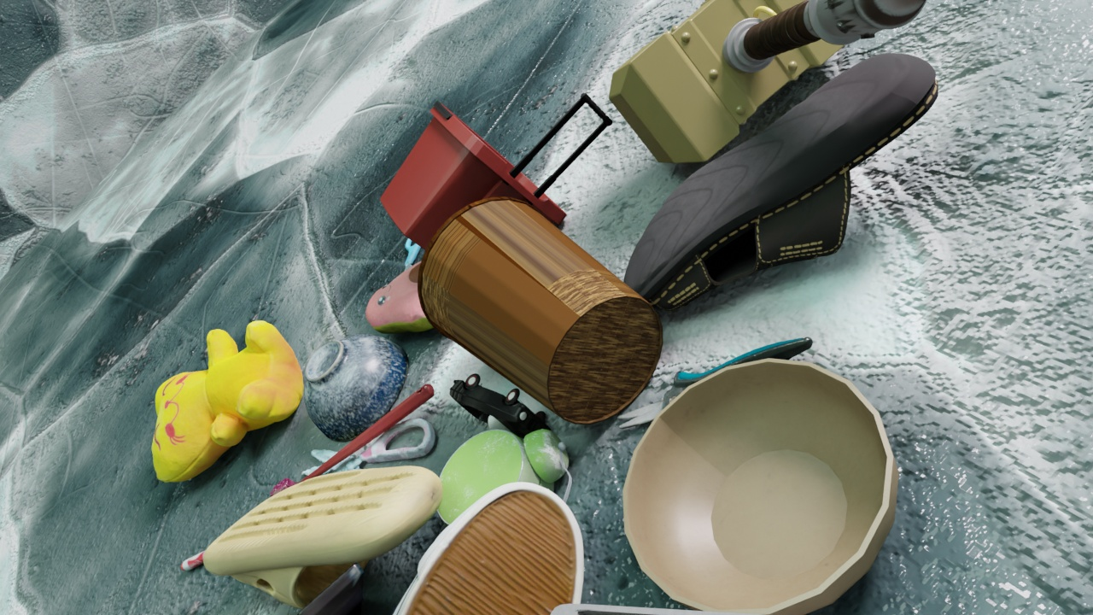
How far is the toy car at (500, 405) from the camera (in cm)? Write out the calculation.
Opposite edges: (450, 388), (550, 428)
True size across the view: about 8.5 cm
Size in the image = sqrt((550 - 450)^2 + (428 - 388)^2) = 108 px
Focal length: about 780 px
Depth = focal length * true size / size in the image = 780 * 8.5 / 108 = 61.4 cm
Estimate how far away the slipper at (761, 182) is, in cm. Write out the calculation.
Opposite edges: (625, 283), (935, 73)
True size across the view: about 27.1 cm
Size in the image = sqrt((935 - 625)^2 + (283 - 73)^2) = 374 px
Depth = focal length * true size / size in the image = 780 * 27.1 / 374 = 56.5 cm
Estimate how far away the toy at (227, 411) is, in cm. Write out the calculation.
Opposite edges: (151, 448), (296, 355)
True size across the view: about 18.7 cm
Size in the image = sqrt((296 - 151)^2 + (448 - 355)^2) = 172 px
Depth = focal length * true size / size in the image = 780 * 18.7 / 172 = 84.8 cm
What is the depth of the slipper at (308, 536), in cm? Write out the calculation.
Opposite edges: (243, 582), (420, 467)
True size across the view: about 16.4 cm
Size in the image = sqrt((420 - 243)^2 + (582 - 467)^2) = 211 px
Depth = focal length * true size / size in the image = 780 * 16.4 / 211 = 60.6 cm
